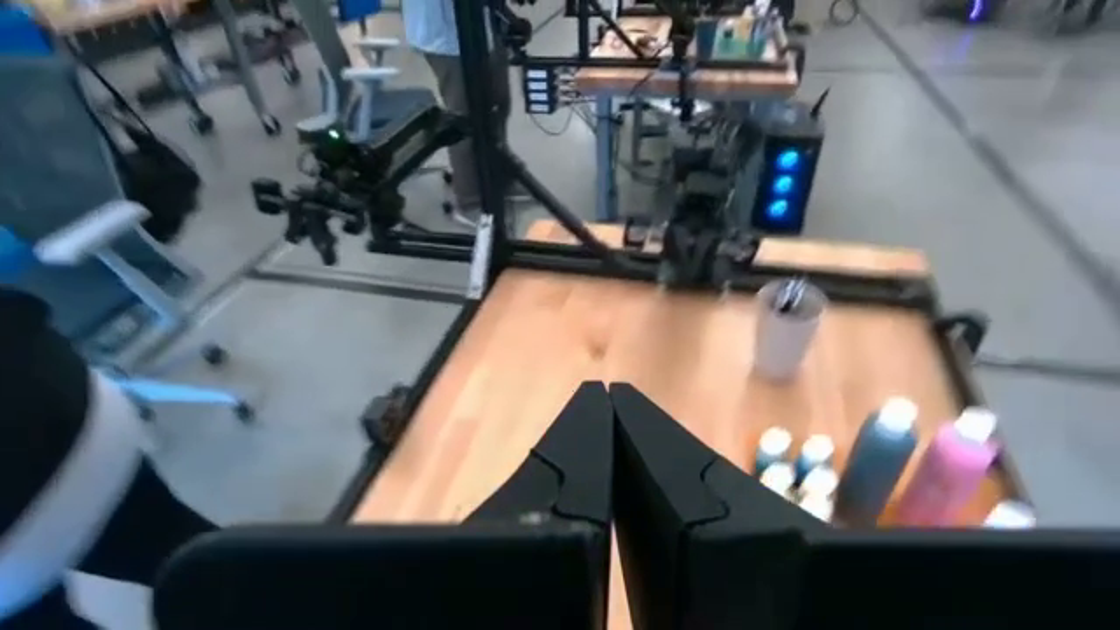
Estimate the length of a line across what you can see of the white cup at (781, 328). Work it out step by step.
Physical size ≈ 7.2 cm
Endpoints: (756, 319), (810, 339)
Size in the image = √((810 − 756)² + (339 − 319)²) = 58 px
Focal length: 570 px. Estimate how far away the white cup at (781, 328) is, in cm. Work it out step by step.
Distance = focal length × physical size ÷ size in the image = 570 × 7.2 ÷ 58 = 70.8 cm
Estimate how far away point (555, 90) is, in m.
2.23
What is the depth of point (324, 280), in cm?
259.7
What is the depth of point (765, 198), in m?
2.60
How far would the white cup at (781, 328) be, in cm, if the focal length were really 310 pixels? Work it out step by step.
Distance = focal length × physical size ÷ size in the image = 310 × 7.2 ÷ 58 = 38.5 cm
